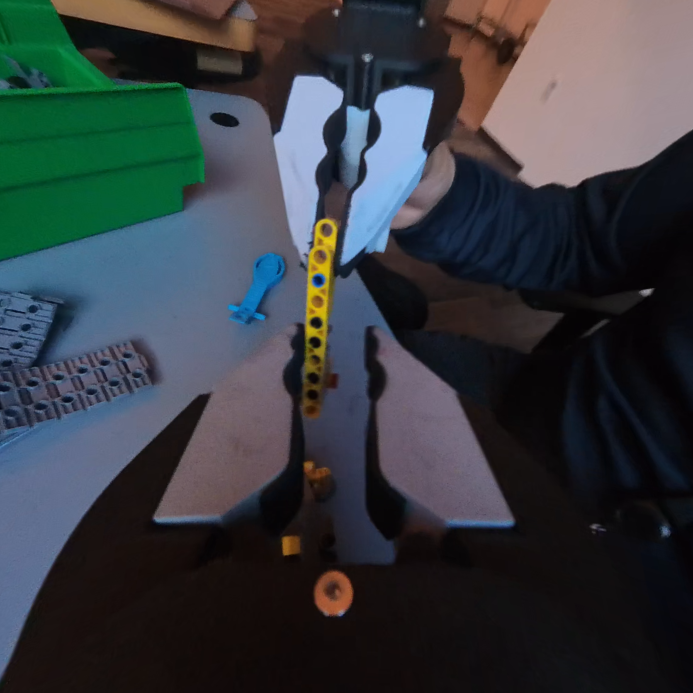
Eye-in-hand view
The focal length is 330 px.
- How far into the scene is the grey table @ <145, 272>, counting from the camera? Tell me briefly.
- Close to 25.7 cm.
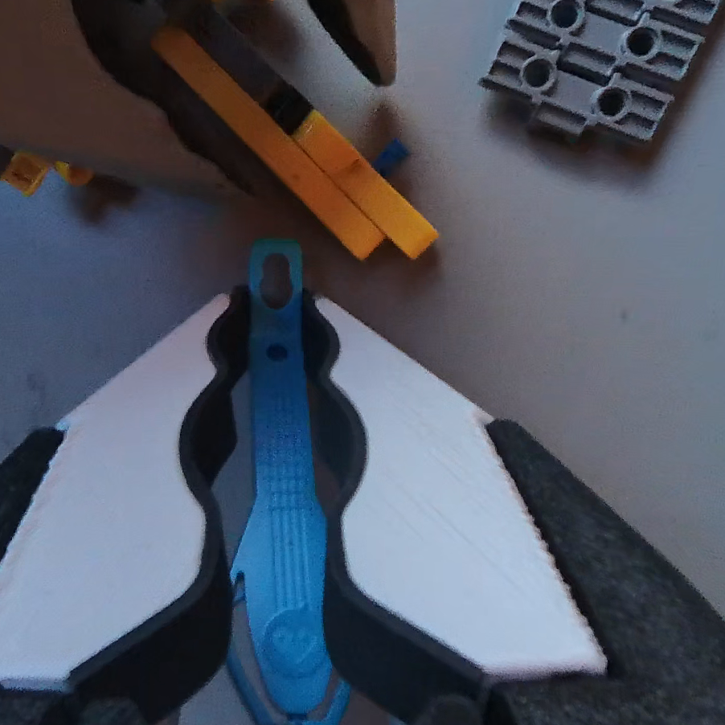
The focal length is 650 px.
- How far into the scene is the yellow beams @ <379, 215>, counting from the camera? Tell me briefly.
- Close to 14.4 cm.
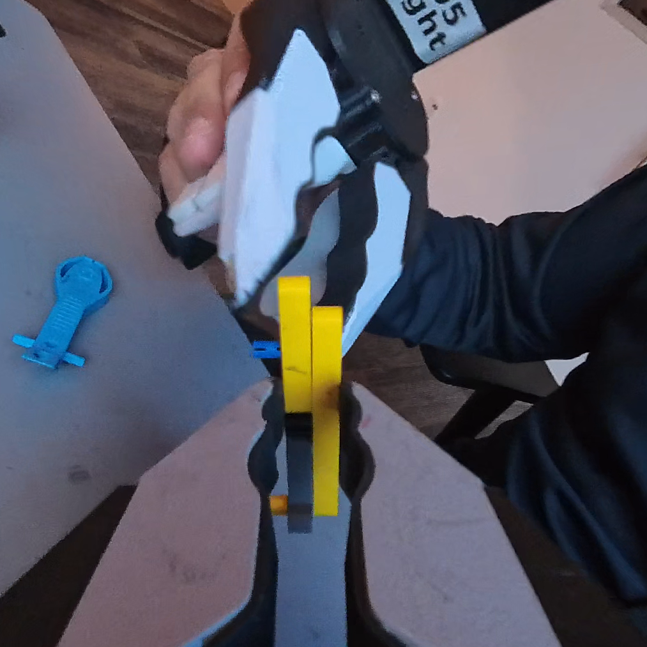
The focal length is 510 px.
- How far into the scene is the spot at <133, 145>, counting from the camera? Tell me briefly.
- Close to 192.2 cm.
